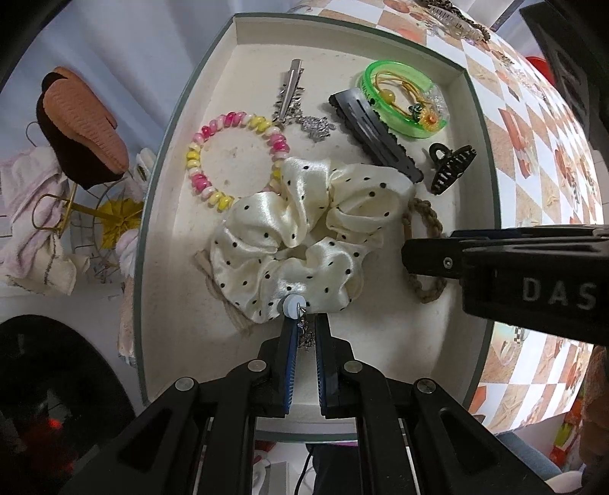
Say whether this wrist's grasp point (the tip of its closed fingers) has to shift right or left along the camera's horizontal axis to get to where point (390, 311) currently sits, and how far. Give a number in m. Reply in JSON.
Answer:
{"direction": "right", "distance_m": 0.053}

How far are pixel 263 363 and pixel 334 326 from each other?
0.217ft

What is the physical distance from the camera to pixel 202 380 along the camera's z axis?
12.8cm

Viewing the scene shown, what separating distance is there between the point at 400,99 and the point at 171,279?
0.21m

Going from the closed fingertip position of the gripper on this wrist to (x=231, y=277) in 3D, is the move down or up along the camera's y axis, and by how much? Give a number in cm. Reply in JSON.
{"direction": "up", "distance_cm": 2.5}

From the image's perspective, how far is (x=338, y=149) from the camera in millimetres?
138

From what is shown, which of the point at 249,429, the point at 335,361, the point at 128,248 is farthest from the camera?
the point at 128,248

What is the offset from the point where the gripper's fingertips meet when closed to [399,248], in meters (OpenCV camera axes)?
(0.059, -0.042, 0.010)

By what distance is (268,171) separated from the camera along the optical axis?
5.27 inches

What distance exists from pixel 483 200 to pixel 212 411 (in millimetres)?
195

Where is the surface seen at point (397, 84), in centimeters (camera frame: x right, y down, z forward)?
(7.7, -14.8, 14.7)

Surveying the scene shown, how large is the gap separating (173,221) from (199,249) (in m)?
0.03

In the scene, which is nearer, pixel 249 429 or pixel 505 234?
pixel 249 429

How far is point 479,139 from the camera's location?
0.420ft

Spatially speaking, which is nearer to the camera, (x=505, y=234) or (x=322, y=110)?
(x=505, y=234)

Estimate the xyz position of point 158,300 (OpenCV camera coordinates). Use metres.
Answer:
(-0.088, 0.024, 0.118)

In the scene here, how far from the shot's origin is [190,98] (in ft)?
0.35

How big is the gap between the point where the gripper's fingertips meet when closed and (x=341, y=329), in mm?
22

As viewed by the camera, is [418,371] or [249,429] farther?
[418,371]

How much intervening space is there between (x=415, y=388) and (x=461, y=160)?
13.8 cm

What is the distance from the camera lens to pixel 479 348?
11.9cm

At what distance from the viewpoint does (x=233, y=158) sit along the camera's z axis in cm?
13.3

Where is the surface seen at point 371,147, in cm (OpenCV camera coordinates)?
(4.1, -7.2, 13.5)

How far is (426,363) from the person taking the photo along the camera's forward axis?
5.58 inches

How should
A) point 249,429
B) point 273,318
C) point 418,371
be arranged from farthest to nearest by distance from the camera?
point 418,371 > point 273,318 > point 249,429

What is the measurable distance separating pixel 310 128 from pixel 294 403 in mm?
179

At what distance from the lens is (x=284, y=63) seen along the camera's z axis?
14.0cm
